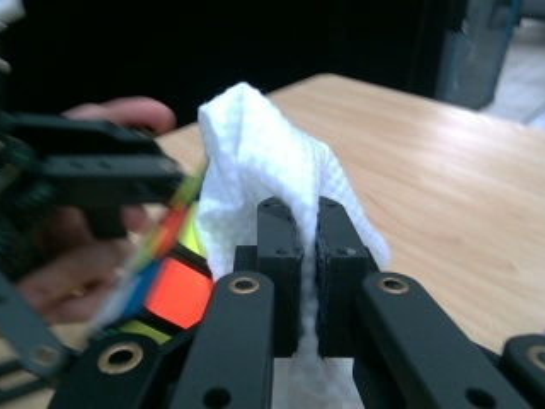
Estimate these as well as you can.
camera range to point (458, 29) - 1.30 m
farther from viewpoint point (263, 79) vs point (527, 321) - point (263, 79)
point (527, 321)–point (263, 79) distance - 1.20 m
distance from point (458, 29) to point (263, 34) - 0.69 m
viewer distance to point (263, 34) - 1.23 m
